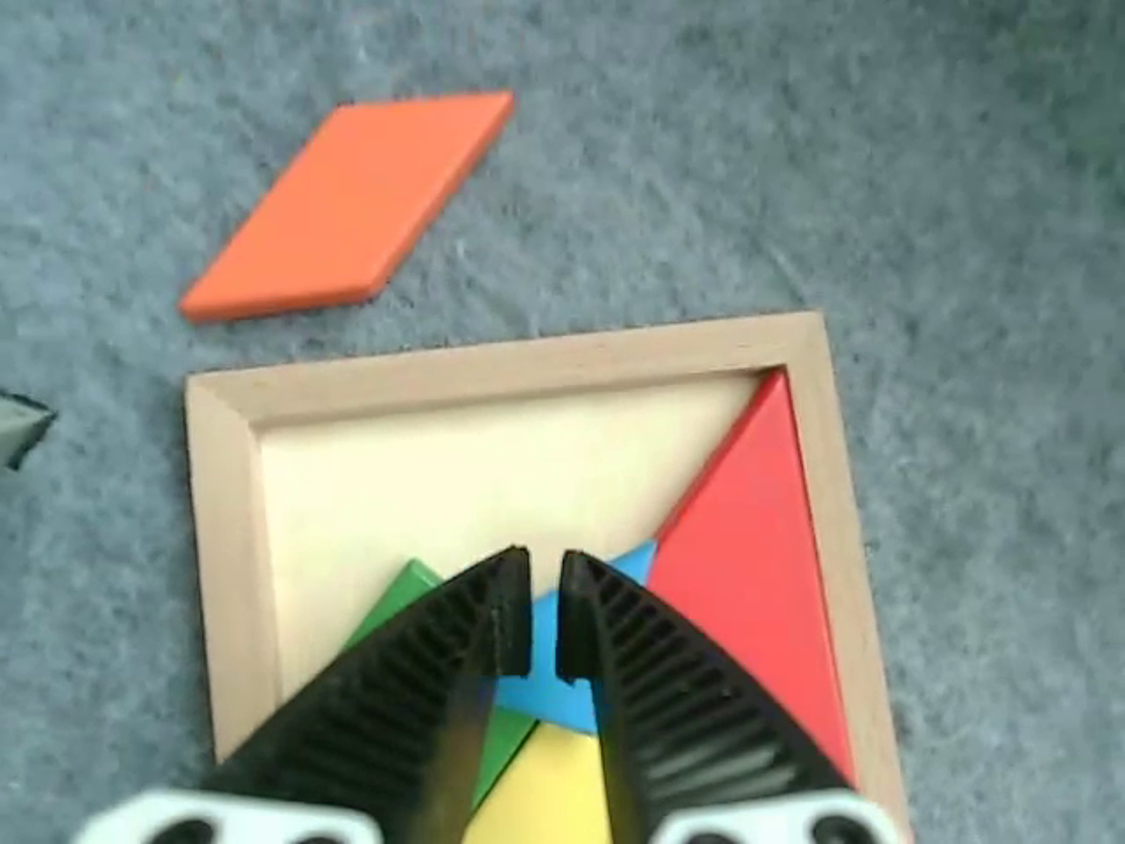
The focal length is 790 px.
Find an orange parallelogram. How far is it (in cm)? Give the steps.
Position in the image: (352, 203)
Opposite edges: (291, 160), (406, 253)
Apparent size = sqrt((406 - 291)^2 + (253 - 160)^2) = 148 px
Physical size ≈ 2.6 cm
Depth = focal length * physical size / apparent size = 790 * 2.6 / 148 = 13.9 cm
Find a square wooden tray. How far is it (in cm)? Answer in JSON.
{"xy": [510, 361], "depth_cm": 14.9}
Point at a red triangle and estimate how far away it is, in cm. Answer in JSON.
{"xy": [756, 545], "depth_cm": 15.0}
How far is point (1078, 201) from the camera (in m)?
0.182
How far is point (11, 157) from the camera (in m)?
0.152
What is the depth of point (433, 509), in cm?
15.1
